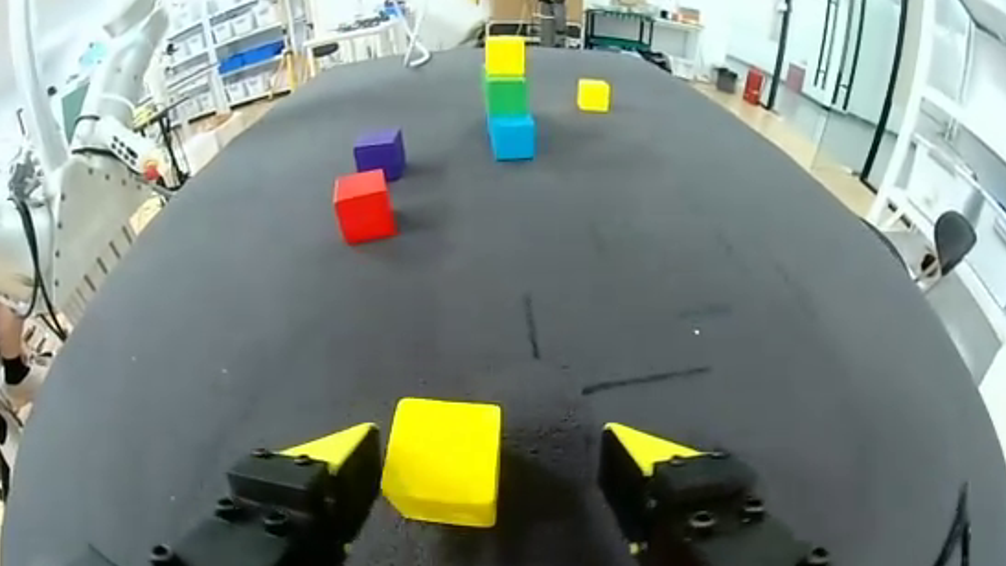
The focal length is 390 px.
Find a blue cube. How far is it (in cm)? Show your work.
Location: (512, 131)
Edge pixels: (490, 139), (535, 137)
Size in pixels = sqrt((535 - 490)**2 + (139 - 137)**2) = 45 px
Physical size ~ 3.3 cm
Distance from the camera = focal length * physical size / size in pixels = 390 * 3.3 / 45 = 28.6 cm
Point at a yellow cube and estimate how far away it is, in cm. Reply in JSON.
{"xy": [445, 443], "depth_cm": 9.2}
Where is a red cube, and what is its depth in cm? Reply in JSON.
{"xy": [365, 212], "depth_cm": 20.0}
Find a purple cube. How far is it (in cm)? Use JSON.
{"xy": [376, 149], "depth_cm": 24.8}
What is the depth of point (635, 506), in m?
0.078
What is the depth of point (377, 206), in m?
0.201
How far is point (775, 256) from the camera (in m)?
0.202
